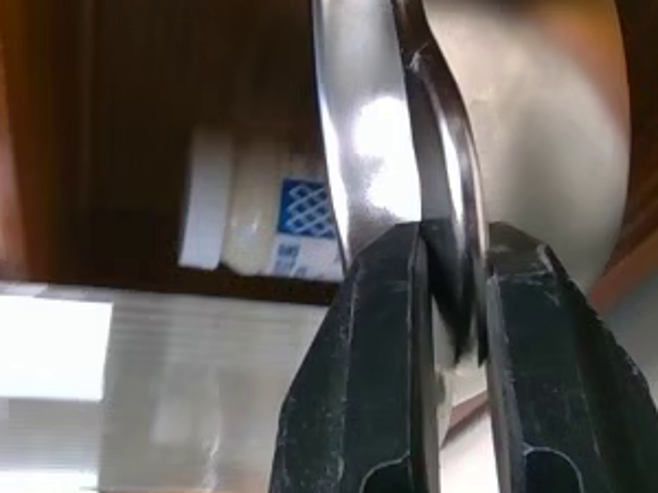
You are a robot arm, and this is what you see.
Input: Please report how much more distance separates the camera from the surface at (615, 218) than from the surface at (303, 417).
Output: 55 millimetres
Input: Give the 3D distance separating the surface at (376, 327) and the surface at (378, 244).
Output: 21 millimetres
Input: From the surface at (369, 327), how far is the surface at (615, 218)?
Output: 63 millimetres
